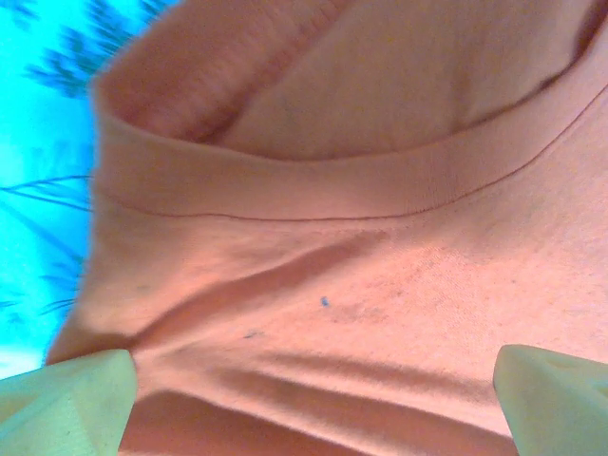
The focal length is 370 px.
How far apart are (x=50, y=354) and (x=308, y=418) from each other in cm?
7.8

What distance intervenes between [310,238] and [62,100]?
0.213ft

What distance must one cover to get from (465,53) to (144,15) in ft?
0.25

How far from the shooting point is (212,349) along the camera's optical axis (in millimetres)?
106

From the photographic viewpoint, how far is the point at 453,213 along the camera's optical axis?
10.6cm

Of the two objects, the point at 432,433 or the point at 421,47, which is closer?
the point at 421,47

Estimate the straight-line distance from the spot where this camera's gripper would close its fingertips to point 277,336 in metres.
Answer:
0.02

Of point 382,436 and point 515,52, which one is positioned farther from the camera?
point 382,436

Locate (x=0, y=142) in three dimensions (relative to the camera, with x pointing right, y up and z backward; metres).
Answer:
(-0.066, 0.018, -0.079)

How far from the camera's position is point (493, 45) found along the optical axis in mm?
94

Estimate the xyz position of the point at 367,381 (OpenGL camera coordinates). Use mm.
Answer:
(20, -52, -125)

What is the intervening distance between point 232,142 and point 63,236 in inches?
1.85

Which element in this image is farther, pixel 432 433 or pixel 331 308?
pixel 432 433

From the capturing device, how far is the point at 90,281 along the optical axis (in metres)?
0.09

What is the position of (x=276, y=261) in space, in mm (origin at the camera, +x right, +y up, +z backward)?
(-8, -9, -99)

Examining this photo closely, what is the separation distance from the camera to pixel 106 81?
7.8 centimetres

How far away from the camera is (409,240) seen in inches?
4.13

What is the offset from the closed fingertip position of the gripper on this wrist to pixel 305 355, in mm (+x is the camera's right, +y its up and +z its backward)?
(-2, -5, -21)

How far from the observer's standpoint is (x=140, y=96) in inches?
3.18

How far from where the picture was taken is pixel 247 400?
0.11 m

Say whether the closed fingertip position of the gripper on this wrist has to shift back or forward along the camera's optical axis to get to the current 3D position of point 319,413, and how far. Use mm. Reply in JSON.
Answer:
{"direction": "forward", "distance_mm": 29}

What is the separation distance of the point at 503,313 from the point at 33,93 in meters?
0.15

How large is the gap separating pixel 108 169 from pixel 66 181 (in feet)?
0.04

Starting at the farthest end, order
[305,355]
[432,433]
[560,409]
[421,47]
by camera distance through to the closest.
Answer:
[432,433] > [305,355] > [421,47] > [560,409]

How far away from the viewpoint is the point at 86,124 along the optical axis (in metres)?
0.08

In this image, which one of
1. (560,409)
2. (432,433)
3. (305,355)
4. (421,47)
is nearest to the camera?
(560,409)

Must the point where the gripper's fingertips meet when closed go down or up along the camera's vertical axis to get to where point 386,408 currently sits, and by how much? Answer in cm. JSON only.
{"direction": "down", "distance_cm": 3.0}
